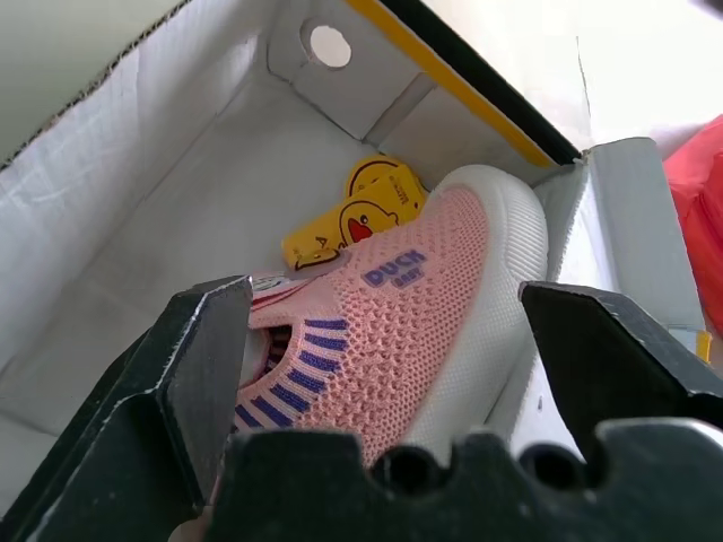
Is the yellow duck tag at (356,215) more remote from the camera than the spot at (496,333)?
yes

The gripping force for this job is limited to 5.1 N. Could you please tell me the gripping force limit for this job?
5.1 N

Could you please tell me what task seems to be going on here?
Handling a shoe in a box

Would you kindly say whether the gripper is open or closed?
The gripper is open.

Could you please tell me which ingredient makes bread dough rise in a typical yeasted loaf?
Yeast

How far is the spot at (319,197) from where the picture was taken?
19 cm

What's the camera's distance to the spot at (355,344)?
12 cm

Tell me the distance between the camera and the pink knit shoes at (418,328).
12 cm

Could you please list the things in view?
I can see a pink knit shoe with a white sole, a yellow duck tag, an open cardboard box, a red item at the right edge and the dark gripper jaws.

